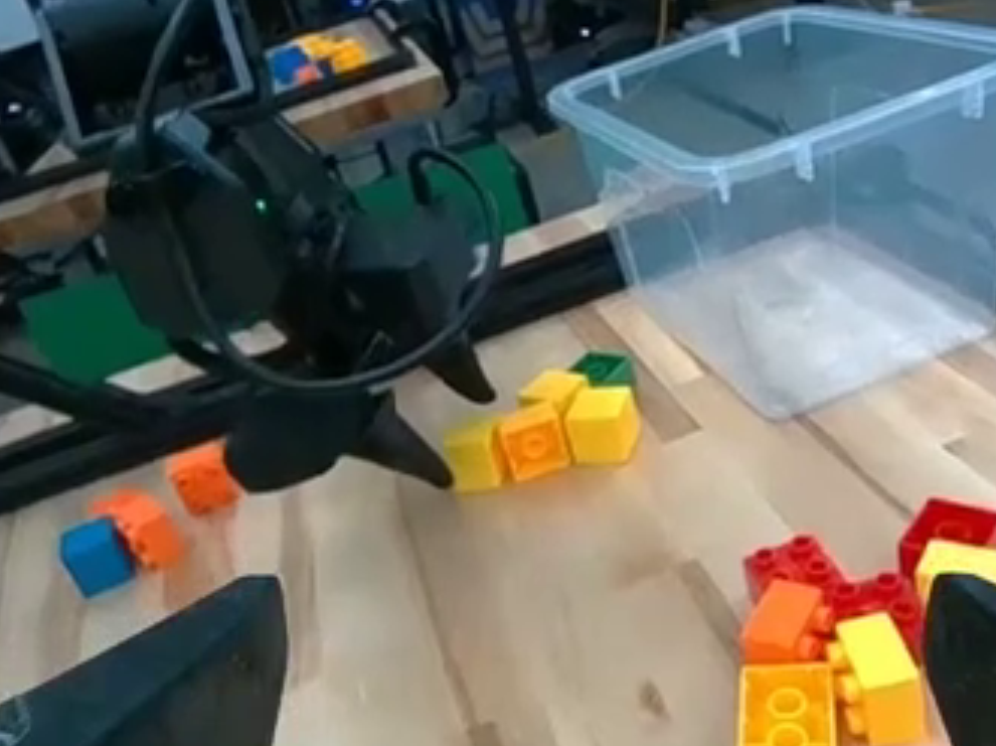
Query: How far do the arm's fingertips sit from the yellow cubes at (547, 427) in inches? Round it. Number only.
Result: 16
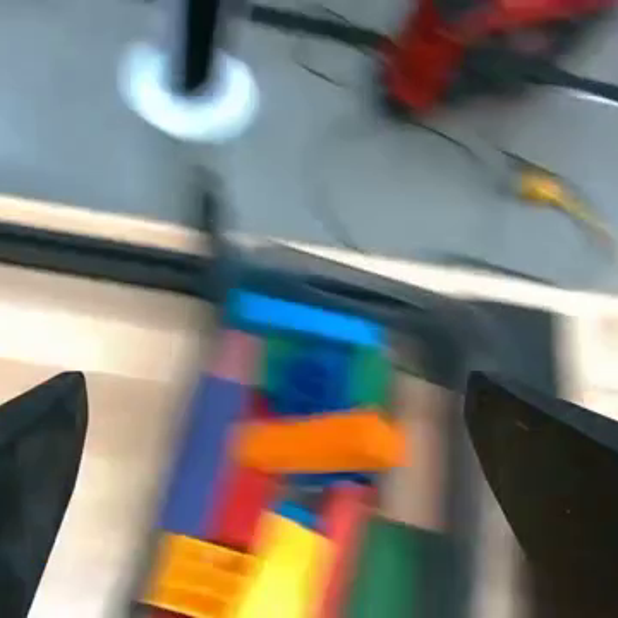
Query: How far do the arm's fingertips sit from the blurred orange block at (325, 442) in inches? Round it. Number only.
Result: 6
